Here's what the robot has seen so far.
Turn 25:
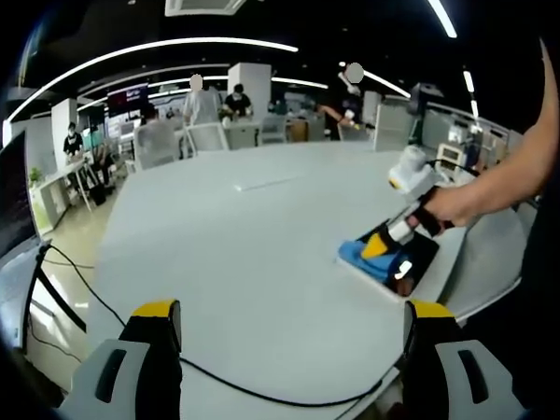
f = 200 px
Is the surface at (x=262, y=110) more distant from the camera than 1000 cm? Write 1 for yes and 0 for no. 0
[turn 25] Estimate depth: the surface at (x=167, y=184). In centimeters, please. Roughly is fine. 70 cm
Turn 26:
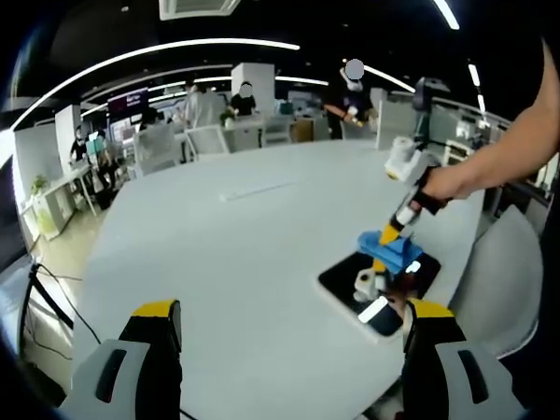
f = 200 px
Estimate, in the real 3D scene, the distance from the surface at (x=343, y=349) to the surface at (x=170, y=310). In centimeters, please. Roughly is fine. 22 cm
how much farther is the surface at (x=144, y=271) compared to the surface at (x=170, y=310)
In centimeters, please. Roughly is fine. 24 cm
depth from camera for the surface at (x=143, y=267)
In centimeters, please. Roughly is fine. 33 cm
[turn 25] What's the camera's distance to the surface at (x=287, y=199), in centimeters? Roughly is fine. 57 cm
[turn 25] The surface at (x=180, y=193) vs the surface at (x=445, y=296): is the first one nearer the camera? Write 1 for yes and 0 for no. 0
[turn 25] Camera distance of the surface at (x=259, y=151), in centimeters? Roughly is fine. 113 cm
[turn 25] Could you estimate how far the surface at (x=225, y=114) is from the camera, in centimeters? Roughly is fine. 307 cm
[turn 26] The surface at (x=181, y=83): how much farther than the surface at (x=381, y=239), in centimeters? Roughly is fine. 418 cm
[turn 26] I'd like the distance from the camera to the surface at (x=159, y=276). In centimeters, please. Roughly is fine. 32 cm
